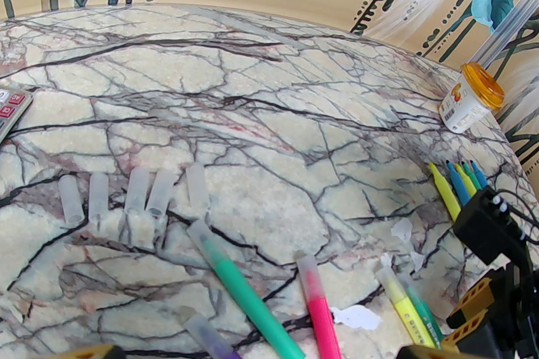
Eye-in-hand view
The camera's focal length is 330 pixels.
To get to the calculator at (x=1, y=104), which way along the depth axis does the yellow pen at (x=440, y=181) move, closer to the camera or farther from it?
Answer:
closer
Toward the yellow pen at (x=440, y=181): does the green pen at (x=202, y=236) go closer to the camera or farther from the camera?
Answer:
farther
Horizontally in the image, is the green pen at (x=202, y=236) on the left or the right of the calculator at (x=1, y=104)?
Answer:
right
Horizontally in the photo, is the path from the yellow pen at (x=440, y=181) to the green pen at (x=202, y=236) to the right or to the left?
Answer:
left
